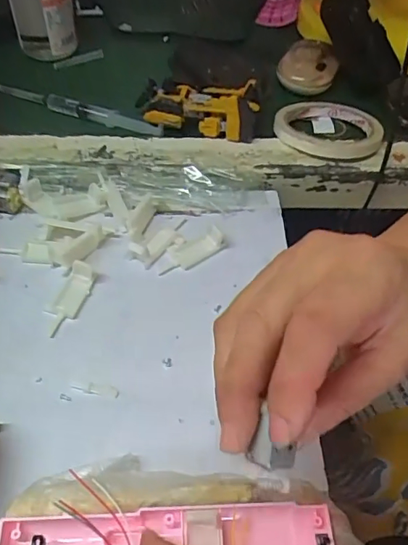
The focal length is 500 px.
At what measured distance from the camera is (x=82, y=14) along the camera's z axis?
608 millimetres

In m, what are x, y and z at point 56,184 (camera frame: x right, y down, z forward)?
(-0.127, -0.075, 0.432)

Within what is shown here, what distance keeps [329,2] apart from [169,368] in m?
0.433

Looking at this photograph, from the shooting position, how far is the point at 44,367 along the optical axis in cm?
33.2

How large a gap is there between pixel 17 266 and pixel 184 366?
15.4cm

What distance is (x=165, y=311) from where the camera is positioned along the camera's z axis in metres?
0.364

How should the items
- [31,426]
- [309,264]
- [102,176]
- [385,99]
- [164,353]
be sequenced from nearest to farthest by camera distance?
[309,264], [31,426], [164,353], [102,176], [385,99]

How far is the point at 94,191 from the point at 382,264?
0.281 meters

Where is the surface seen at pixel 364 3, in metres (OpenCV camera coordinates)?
(0.175, -0.291, 0.557)

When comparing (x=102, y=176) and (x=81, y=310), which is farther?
(x=102, y=176)

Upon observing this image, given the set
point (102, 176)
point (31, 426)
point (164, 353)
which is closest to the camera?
point (31, 426)

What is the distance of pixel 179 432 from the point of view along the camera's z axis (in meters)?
0.311

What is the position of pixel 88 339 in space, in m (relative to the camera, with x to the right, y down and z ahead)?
(-0.081, 0.047, 0.344)

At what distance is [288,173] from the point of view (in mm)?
448

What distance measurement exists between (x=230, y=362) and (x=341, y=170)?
0.306 meters

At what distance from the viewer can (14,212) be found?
0.417 meters

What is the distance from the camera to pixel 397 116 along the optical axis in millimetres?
504

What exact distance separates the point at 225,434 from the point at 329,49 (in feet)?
1.642

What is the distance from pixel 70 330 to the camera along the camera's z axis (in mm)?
349

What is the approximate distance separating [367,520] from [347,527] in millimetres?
117

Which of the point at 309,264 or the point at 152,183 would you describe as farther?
the point at 152,183

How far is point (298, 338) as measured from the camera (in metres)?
0.178

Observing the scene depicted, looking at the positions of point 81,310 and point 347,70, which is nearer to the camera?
point 81,310
